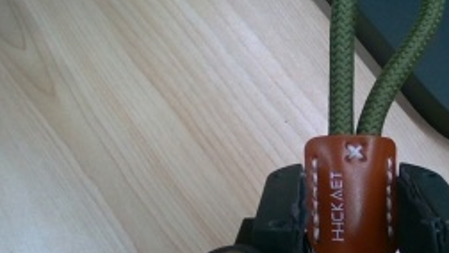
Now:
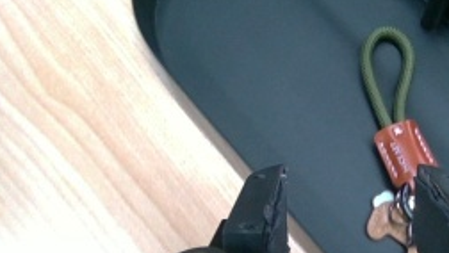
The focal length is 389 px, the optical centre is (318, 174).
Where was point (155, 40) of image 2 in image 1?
out of view
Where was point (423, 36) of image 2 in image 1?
out of view
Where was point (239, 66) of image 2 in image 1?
out of view
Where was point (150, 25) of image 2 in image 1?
out of view
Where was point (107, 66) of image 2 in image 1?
out of view
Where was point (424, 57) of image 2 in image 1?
out of view
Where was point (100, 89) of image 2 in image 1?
out of view
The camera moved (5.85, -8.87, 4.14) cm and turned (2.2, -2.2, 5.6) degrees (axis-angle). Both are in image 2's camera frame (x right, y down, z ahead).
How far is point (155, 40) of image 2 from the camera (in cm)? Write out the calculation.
Same point in image 1: out of view, so can't triangulate
Depth ≈ 23.8 cm
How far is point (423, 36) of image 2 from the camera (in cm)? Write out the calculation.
Same point in image 1: out of view, so can't triangulate
Depth ≈ 23.7 cm
